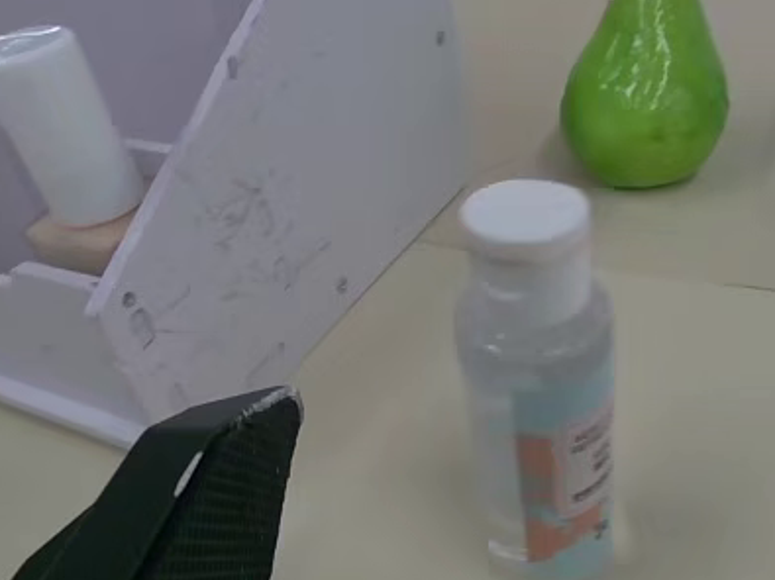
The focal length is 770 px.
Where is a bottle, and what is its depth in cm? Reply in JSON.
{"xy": [534, 310], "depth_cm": 14.3}
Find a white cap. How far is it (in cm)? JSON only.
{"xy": [32, 71], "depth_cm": 18.6}
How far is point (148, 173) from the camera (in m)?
0.218
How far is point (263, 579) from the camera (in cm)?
8.6
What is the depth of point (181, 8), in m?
0.312
